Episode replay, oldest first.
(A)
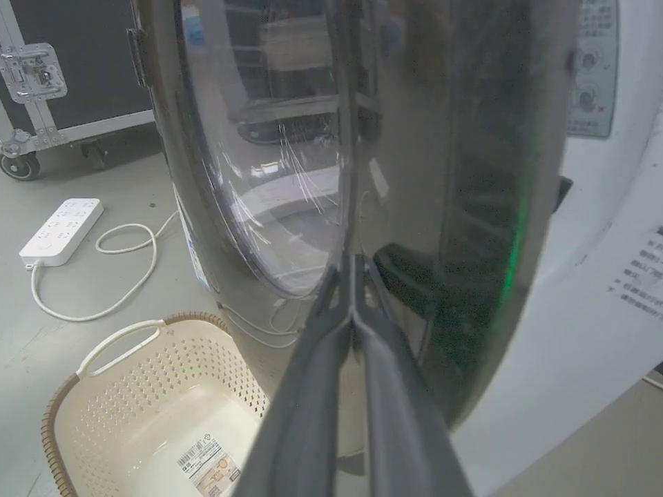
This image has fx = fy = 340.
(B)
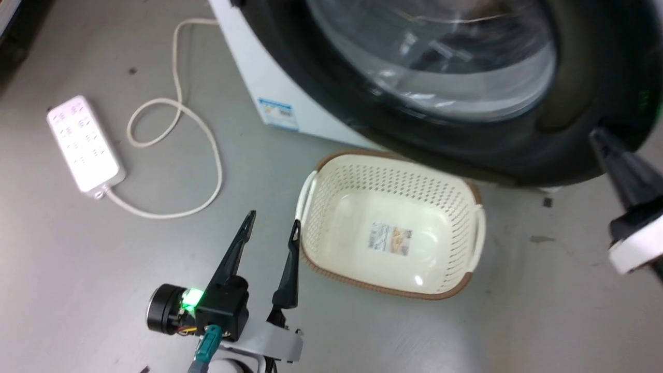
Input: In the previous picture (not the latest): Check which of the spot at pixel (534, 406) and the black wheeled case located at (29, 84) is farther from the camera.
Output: black wheeled case located at (29, 84)
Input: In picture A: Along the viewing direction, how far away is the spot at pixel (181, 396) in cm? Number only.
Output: 55.8
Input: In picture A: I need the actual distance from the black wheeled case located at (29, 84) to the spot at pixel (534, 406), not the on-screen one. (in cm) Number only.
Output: 118.8
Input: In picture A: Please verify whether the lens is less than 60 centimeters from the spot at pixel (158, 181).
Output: nope
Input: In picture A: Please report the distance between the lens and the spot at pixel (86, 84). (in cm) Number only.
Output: 91.1
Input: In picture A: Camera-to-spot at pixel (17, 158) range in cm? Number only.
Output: 98.1
